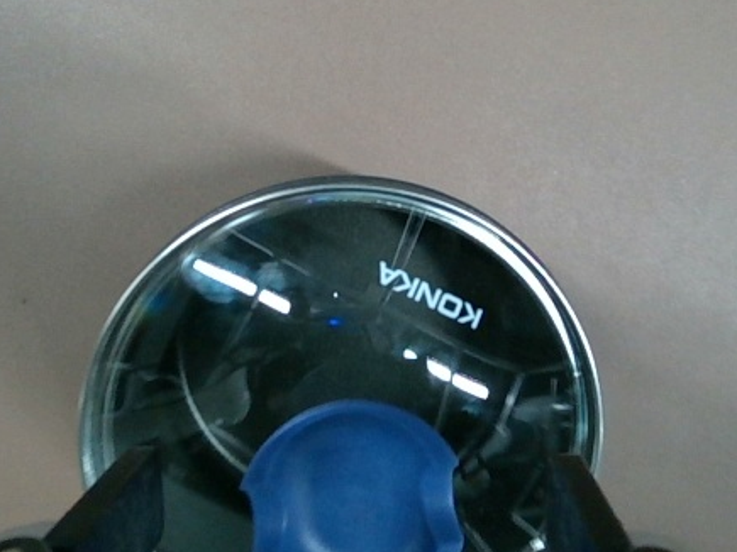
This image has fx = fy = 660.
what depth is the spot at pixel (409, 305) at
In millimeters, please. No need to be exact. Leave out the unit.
245
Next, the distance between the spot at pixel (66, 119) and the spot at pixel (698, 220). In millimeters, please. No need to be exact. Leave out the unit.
283
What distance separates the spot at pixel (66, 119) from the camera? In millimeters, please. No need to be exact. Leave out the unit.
276
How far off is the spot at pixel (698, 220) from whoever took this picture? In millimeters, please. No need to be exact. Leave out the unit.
297
